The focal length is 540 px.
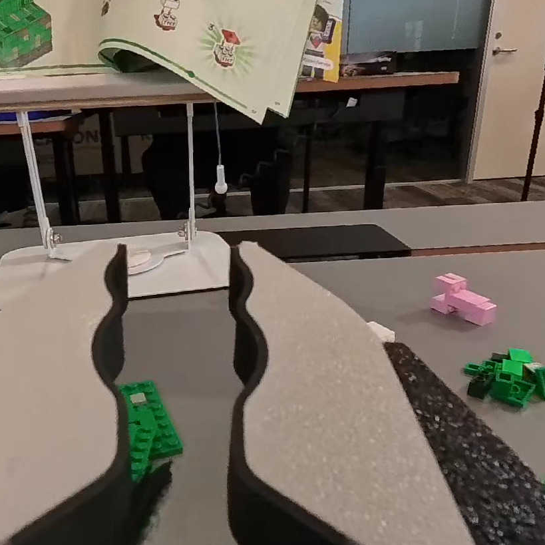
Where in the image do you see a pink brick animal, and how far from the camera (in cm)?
[463,301], 39.7 cm

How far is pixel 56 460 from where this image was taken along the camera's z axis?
68mm

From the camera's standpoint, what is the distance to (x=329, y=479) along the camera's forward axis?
0.072 m

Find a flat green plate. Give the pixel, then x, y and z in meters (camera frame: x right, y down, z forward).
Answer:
(152, 418), at (-0.063, 0.075, 0.265)

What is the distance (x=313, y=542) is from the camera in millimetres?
67

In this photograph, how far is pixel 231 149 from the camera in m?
1.838

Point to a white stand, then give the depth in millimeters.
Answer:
[156, 273], 465 millimeters

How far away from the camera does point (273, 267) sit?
0.117 meters

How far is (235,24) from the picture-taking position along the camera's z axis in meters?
0.394

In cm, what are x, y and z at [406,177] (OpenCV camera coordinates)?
(96.6, -71.7, 440.6)

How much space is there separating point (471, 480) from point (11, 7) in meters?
0.457

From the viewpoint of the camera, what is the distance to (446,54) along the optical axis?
4.094 m

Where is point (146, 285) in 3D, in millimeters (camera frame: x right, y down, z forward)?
(-110, 12, 439)

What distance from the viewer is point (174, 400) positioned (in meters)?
0.290
